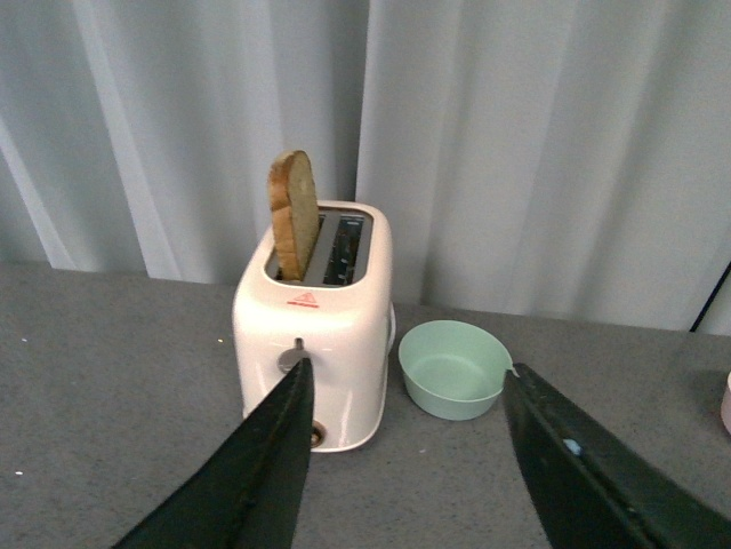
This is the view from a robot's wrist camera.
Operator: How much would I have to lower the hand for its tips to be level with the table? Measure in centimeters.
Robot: 30.0 cm
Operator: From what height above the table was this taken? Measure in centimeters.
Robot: 37.2 cm
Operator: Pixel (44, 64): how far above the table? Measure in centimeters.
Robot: 28.7 cm
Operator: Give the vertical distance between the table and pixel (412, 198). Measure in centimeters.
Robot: 16.6 cm
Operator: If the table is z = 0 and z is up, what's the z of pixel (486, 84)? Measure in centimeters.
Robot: 30.0 cm
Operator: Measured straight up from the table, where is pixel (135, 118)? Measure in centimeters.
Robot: 24.1 cm
